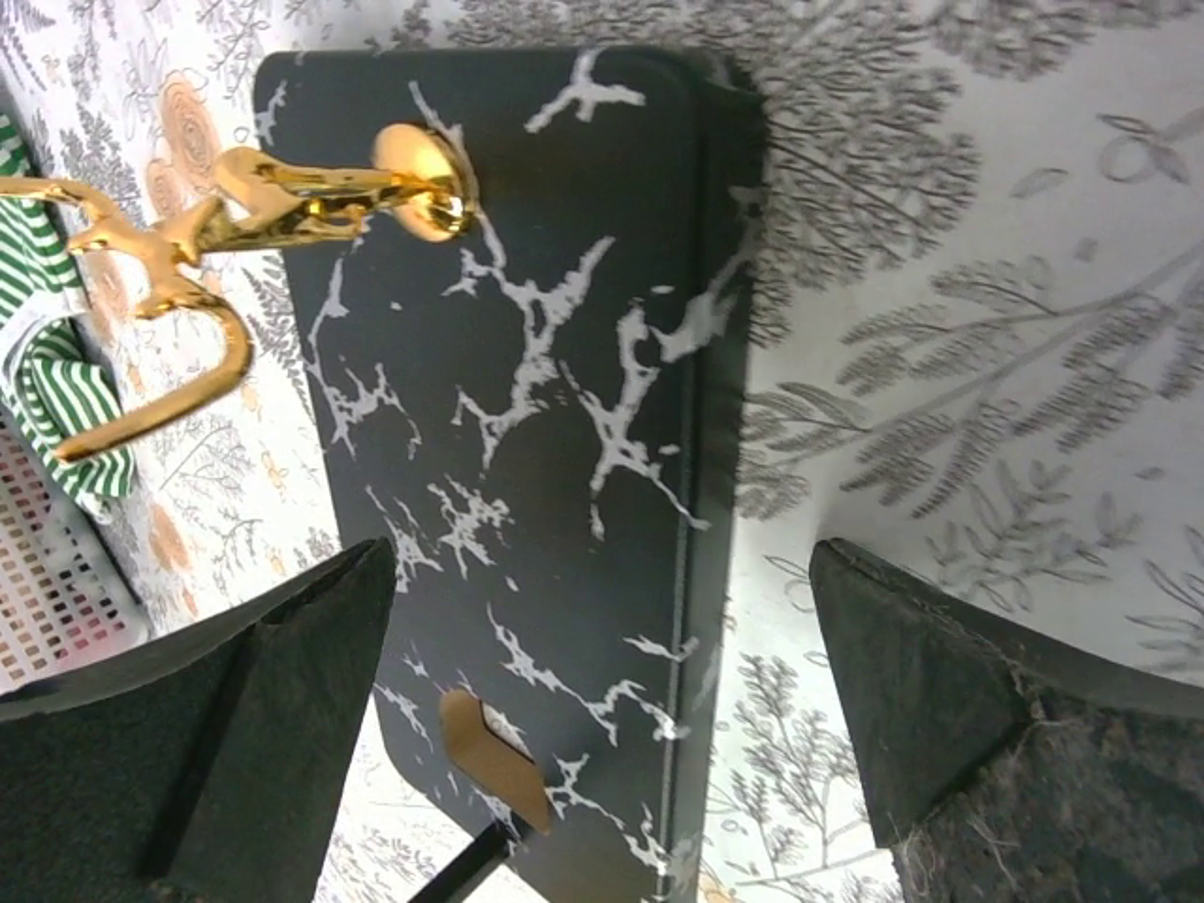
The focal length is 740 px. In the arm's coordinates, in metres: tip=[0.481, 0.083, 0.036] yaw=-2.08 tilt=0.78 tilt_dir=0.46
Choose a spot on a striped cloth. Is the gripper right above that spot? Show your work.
Striped cloth: pixel (57, 394)
Where the gripper would land: (636, 530)
Gap right in the picture ≈ -0.397 m
Gap up in the picture ≈ -0.062 m (measured parallel to the ground, though from here the point appears above the landing spot)
Picture right, in the arm's axes = (cos(yaw), sin(yaw)) = (cos(-2.08), sin(-2.08)) = (-0.487, -0.873)
Picture up, in the arm's axes = (-sin(yaw), cos(yaw)) = (0.873, -0.487)
Move = gap right · picture right + gap up · picture up = -0.397 · (-0.487, -0.873) + (-0.062) · (0.873, -0.487) = (0.139, 0.377) m
New position = tip + move = (0.481, 0.083) + (0.139, 0.377) = (0.620, 0.460) m
Length of the move = √(0.139² + 0.377²) = 0.402 m
Lined up (within 0.02 m)? 0.402 ≥ 0.02, so no
